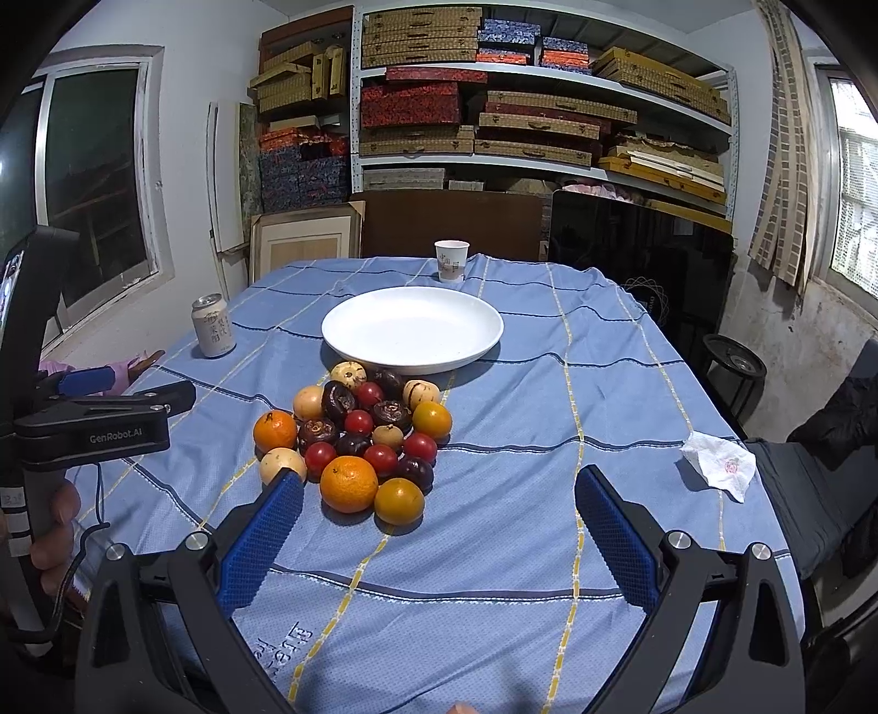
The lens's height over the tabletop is 23.0 centimetres.
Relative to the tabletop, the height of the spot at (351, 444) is 1.7 centimetres.
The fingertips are 12.8 centimetres off the tabletop.
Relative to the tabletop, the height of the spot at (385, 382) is 2.5 centimetres.
